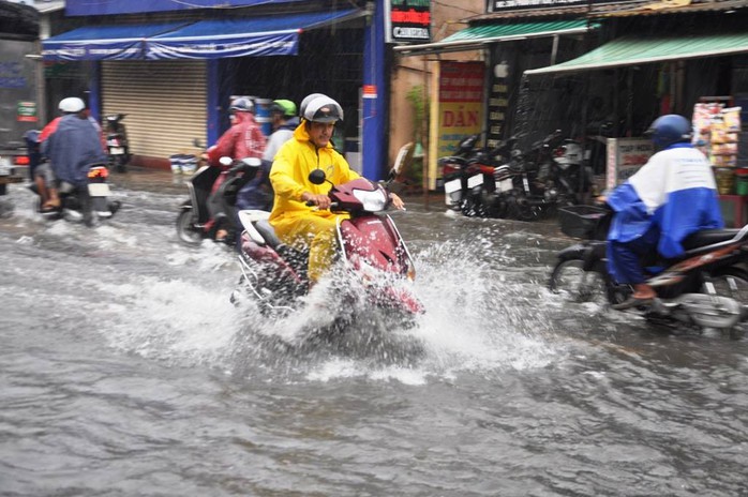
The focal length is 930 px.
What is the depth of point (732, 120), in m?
10.695
